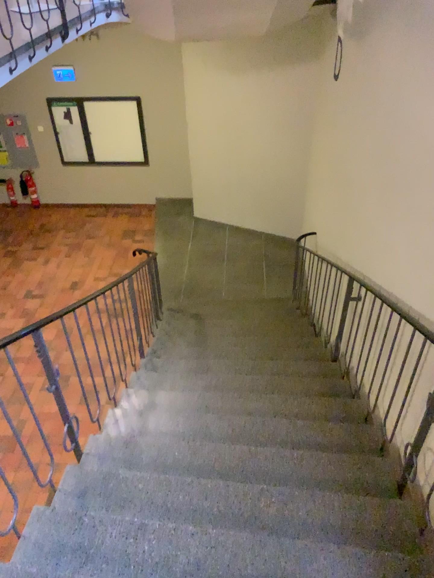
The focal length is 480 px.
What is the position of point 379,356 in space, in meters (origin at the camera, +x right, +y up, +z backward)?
(0.98, -0.44, -2.90)

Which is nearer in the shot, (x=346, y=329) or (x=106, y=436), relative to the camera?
(x=106, y=436)

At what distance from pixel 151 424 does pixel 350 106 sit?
2.99 metres

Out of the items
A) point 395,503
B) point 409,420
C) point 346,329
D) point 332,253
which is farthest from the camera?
point 332,253

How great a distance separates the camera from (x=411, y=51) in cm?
259

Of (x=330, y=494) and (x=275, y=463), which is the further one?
(x=275, y=463)

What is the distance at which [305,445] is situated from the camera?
2676 millimetres

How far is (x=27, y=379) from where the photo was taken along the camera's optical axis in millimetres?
2209

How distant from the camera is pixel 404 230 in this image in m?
2.68

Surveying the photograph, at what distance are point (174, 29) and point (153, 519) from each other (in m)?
3.87

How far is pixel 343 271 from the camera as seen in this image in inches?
150

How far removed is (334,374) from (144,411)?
1548 mm

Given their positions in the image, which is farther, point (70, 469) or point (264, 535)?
point (70, 469)

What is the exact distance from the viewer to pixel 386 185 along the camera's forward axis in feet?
9.84

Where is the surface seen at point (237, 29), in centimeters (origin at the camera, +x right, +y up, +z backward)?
(19, 224, -427)

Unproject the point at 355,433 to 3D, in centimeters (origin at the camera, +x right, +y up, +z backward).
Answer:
(81, -88, -282)

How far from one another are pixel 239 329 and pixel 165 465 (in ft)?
8.07

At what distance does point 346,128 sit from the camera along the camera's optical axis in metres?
4.21

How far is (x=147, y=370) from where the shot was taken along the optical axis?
12.5 feet

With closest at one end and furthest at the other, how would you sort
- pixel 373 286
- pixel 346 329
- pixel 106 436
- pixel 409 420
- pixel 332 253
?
pixel 409 420 → pixel 106 436 → pixel 373 286 → pixel 346 329 → pixel 332 253

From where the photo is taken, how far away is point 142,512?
2051 millimetres

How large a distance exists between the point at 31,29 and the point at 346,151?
8.66ft

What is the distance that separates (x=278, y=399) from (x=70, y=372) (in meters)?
1.42
